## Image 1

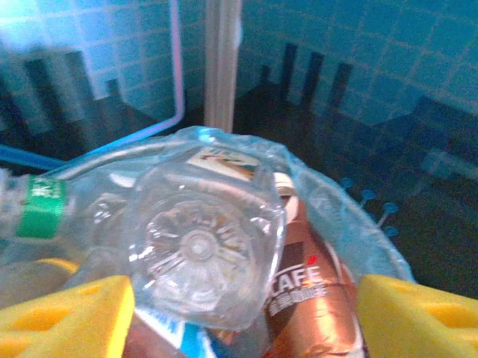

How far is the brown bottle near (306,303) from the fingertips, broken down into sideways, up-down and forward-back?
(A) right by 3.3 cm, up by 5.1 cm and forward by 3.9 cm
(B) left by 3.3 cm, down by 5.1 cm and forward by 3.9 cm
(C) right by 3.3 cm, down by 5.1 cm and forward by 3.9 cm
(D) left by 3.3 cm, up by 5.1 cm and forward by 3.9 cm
(C)

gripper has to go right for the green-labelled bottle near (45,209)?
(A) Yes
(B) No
(B)

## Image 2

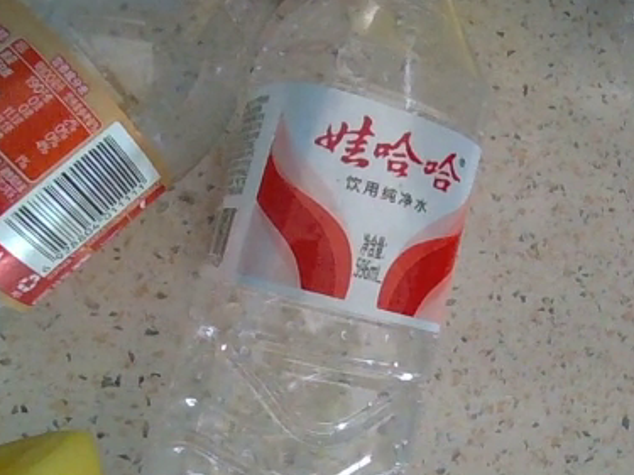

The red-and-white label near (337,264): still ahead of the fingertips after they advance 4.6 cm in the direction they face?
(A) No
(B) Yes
(B)

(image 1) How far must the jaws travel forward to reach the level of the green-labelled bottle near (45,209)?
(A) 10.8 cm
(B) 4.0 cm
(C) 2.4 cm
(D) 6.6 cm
(D)

